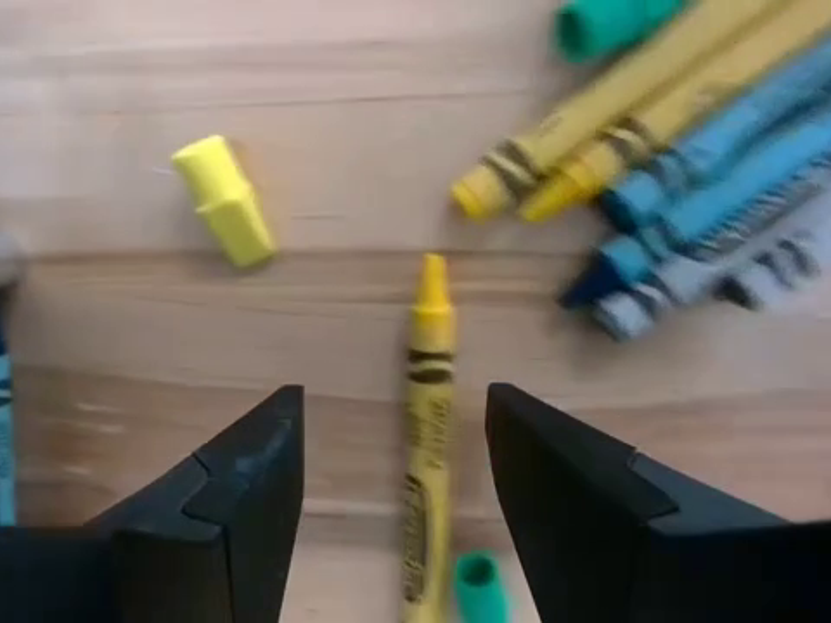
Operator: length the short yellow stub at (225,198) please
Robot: 2.5 cm
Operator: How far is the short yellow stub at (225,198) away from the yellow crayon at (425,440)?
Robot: 6.1 cm
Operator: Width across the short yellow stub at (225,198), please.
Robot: 1.2 cm
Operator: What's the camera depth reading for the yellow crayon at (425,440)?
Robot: 11.1 cm
